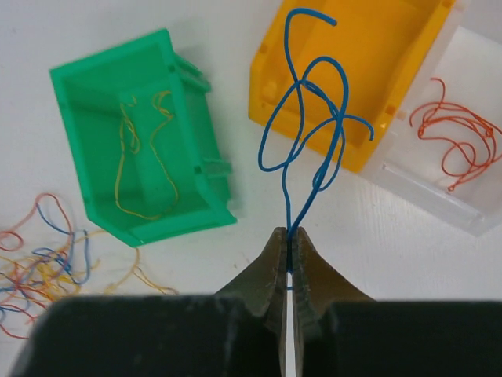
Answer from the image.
If the image were rotated a full 360 degrees, which side would the green plastic bin @ column 132, row 89 be on, left or right? Left.
If the camera pans left, will the green plastic bin @ column 132, row 89 drift toward the middle of the frame? Yes.
